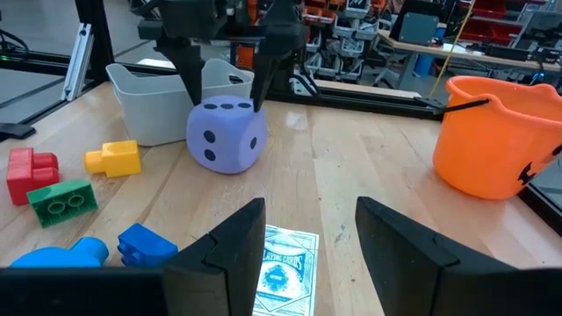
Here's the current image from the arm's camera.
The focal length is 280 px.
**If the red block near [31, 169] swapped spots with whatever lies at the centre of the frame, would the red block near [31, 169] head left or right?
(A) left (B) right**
(B)

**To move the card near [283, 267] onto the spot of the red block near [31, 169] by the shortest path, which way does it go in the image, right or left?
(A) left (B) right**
(A)

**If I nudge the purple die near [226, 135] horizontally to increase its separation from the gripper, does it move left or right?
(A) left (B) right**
(A)

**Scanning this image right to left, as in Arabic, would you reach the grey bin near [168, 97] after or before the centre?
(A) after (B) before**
(A)

